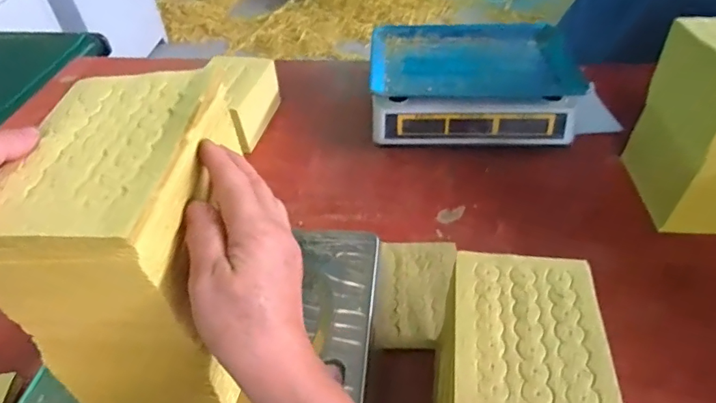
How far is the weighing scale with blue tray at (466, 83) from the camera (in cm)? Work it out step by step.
Edge pixels: (369, 83), (589, 83)
Physical span ≈ 38.3 cm
Apparent span = 589 - 369 = 220 px
Focal length ≈ 460 px
Distance = focal length × physical span / apparent span = 460 × 38.3 / 220 = 80.1 cm
